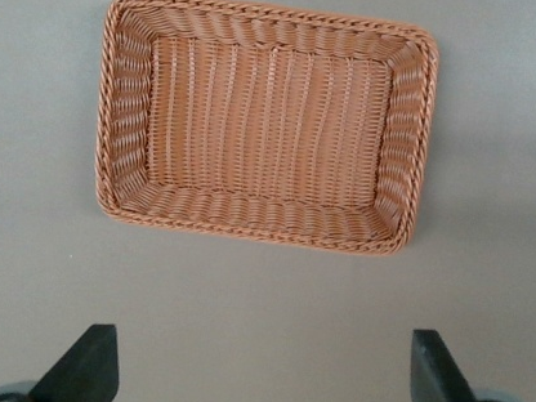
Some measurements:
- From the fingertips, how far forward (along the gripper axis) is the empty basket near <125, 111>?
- 0.393 meters
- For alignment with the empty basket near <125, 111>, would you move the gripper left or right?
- Left
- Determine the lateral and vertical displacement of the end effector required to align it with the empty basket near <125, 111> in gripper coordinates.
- 0.178 meters left, then 0.090 meters up
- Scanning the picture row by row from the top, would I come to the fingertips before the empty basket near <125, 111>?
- No
